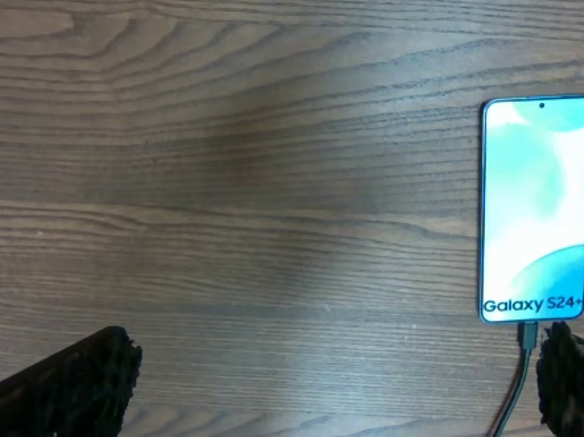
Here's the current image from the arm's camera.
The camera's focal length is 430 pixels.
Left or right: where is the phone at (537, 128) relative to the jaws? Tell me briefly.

My answer: right.

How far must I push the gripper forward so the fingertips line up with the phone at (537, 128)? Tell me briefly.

0.199 meters.

